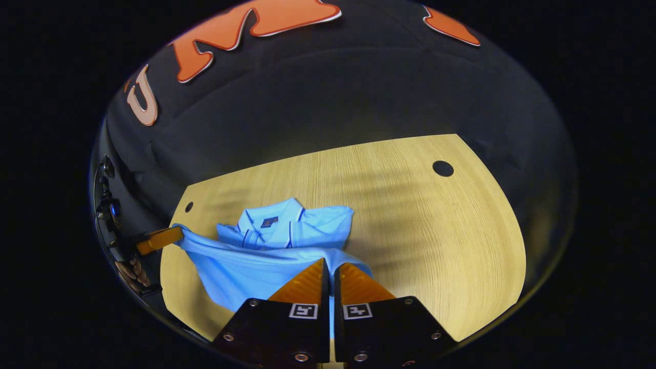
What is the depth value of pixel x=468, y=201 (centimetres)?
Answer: 23.7
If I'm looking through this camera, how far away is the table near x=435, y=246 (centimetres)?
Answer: 21.0
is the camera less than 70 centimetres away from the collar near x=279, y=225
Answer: yes
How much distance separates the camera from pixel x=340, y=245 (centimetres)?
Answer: 25.2
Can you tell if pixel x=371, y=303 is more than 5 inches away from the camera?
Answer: no
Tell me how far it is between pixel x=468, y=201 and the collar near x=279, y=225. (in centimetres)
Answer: 38.2
